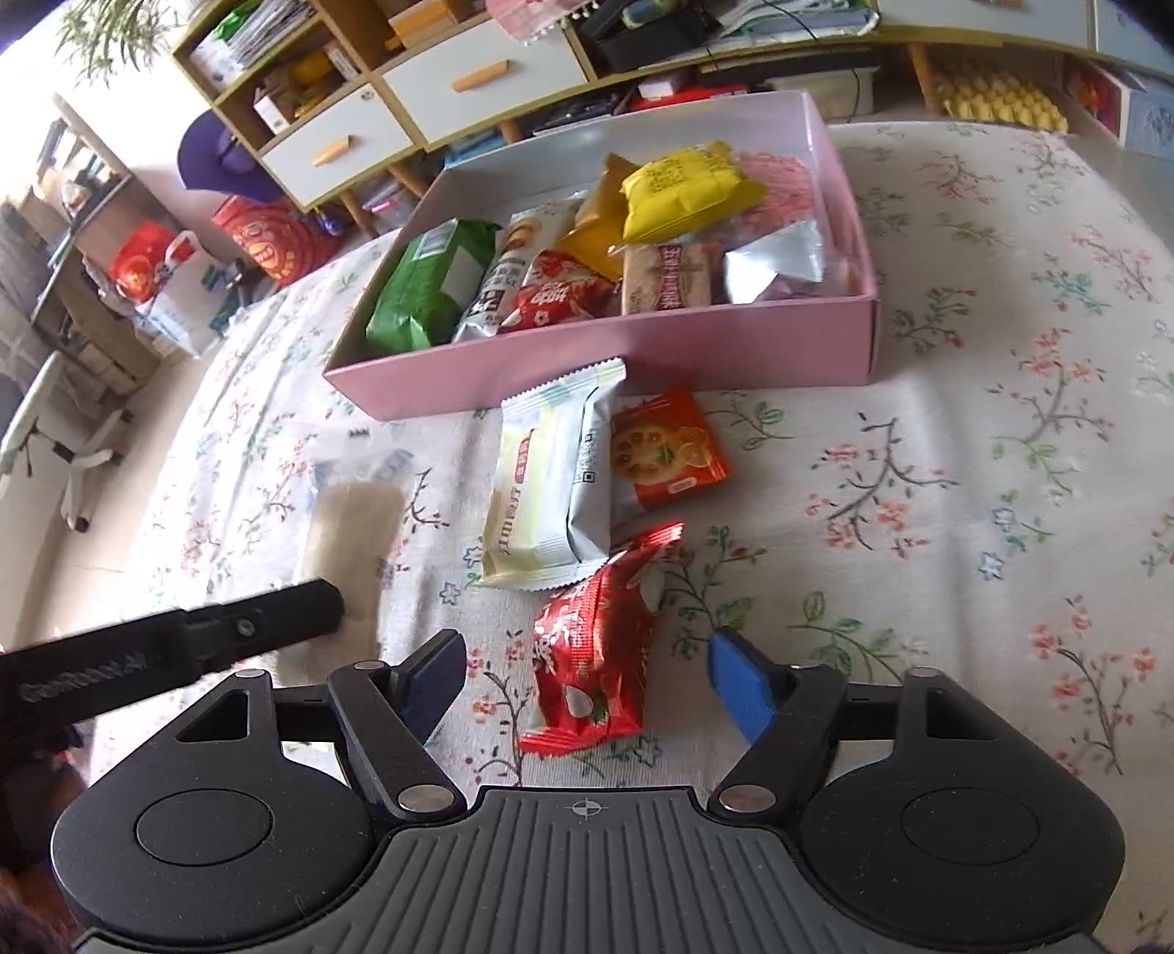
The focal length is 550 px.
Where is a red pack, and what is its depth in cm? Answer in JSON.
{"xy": [593, 634], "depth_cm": 15.1}
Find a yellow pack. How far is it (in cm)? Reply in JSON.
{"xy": [687, 190], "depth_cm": 19.3}
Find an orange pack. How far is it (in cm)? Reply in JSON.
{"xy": [666, 452], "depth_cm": 19.4}
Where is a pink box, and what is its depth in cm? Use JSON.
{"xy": [805, 343], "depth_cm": 17.6}
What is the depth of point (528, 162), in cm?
31.1
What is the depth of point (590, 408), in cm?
20.0
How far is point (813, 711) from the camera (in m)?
0.07
